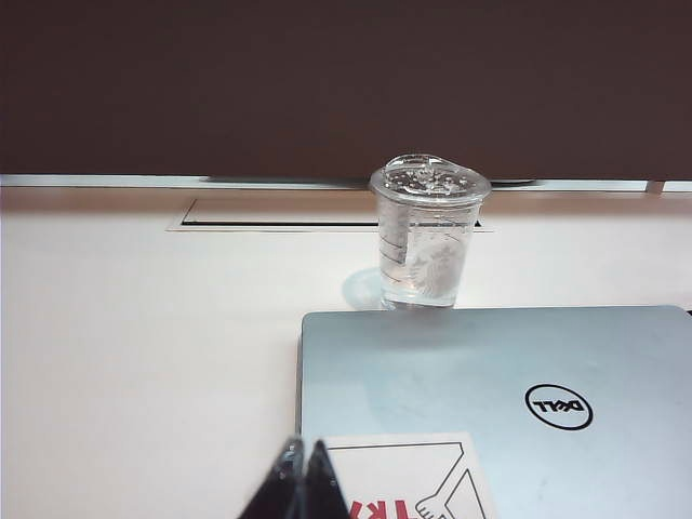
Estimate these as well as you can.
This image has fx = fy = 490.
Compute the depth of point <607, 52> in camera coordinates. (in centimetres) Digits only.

64.2

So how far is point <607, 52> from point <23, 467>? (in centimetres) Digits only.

74.2

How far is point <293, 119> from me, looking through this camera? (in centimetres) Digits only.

66.8

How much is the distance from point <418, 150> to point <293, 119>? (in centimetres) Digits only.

18.2

